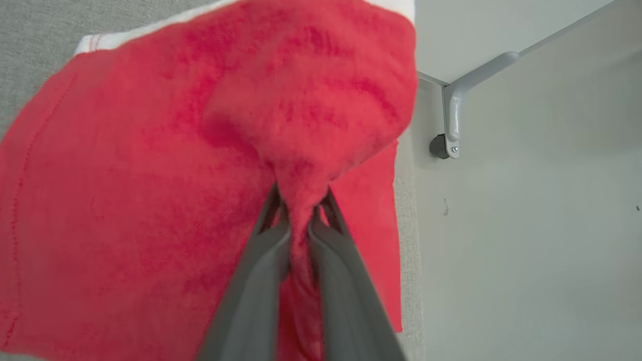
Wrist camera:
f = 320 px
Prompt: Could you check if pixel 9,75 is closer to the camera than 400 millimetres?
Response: Yes

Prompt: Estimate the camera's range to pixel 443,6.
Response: 586 millimetres

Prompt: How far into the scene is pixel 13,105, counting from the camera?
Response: 147 millimetres

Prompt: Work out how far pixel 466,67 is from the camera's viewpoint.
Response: 691 millimetres

